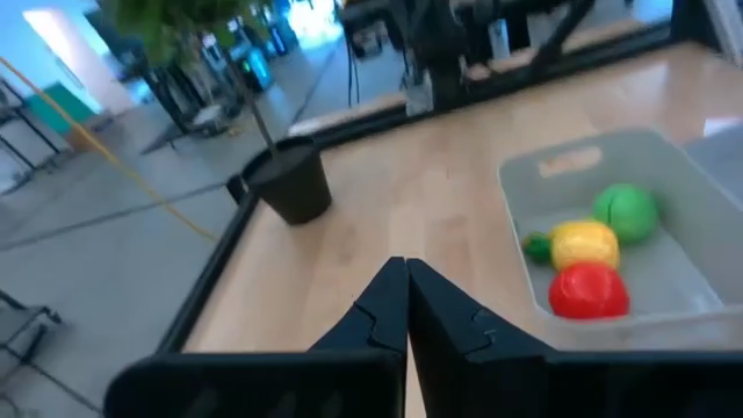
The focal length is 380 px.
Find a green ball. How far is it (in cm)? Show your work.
Pixel: (625, 209)
Edges: (606, 190), (651, 233)
Span in the image = √((651 - 606)² + (233 - 190)²) = 62 px
Physical span ≈ 5.0 cm
Distance = focal length × physical span / span in the image = 380 × 5.0 / 62 = 30.6 cm
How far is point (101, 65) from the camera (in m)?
5.192
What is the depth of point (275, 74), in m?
5.229
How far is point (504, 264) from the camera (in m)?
0.374
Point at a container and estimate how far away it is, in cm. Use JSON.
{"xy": [679, 268], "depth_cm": 29.9}
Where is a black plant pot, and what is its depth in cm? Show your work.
Pixel: (287, 181)
Edges: (263, 199), (321, 166)
Span in the image = √((321 - 263)² + (199 - 166)²) = 67 px
Physical span ≈ 9.2 cm
Distance = focal length × physical span / span in the image = 380 × 9.2 / 67 = 52.2 cm
